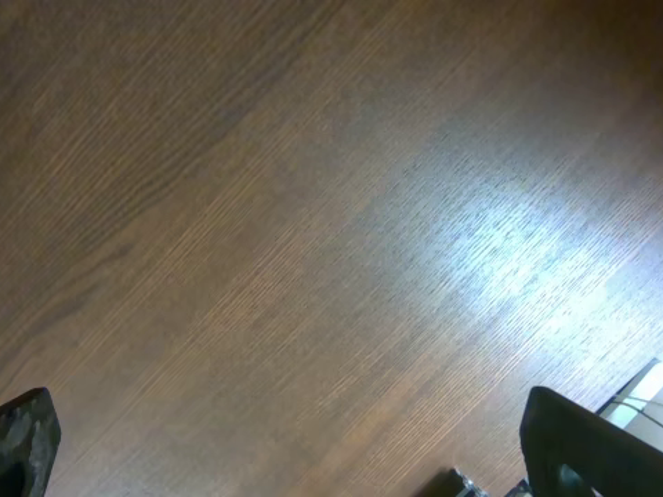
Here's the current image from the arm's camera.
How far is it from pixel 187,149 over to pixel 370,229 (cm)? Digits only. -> 13.6
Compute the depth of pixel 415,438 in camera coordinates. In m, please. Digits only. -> 0.372
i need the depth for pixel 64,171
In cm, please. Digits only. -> 26.8
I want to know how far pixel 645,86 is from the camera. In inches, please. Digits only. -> 13.1
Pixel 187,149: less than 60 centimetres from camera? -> yes
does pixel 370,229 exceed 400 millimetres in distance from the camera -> no
